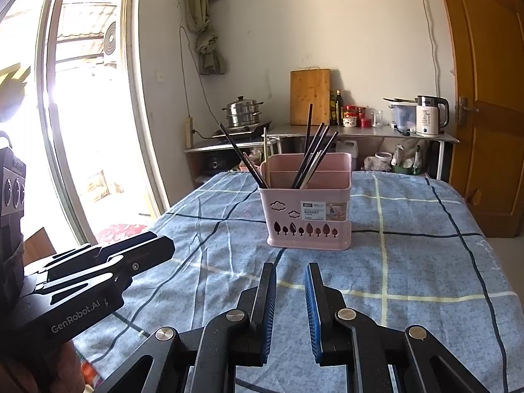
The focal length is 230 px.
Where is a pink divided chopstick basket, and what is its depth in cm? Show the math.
Location: (309, 216)
Edges: (262, 201), (349, 201)
Size in the image = 349 - 262 = 87 px
Actual size ≈ 13.8 cm
Depth = focal length × actual size / size in the image = 230 × 13.8 / 87 = 36.5 cm
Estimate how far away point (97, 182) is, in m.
3.015
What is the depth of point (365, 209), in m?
0.482
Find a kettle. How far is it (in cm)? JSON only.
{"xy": [428, 125], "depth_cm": 105.2}
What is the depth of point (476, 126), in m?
1.004
